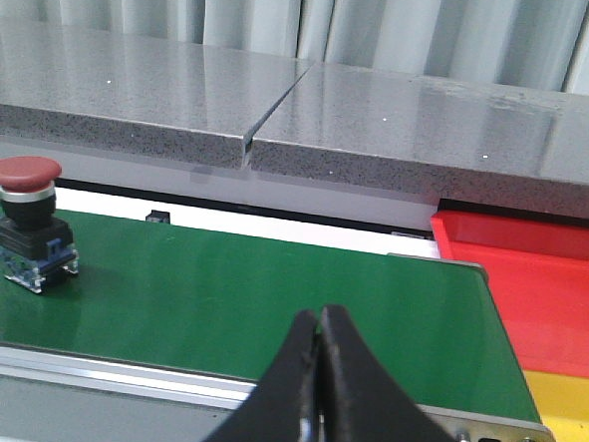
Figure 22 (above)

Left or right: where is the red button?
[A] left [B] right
[A] left
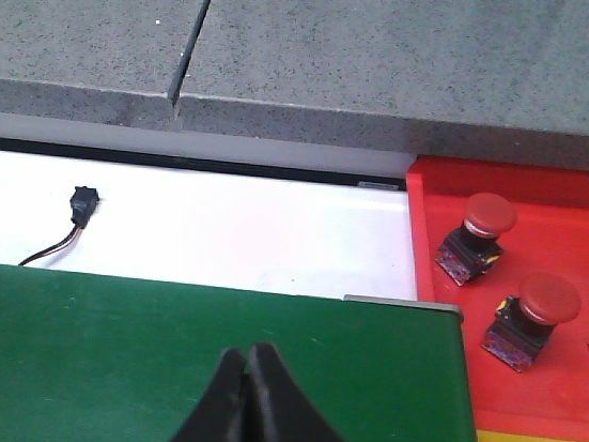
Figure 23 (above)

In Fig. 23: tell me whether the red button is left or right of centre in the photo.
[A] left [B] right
[B] right
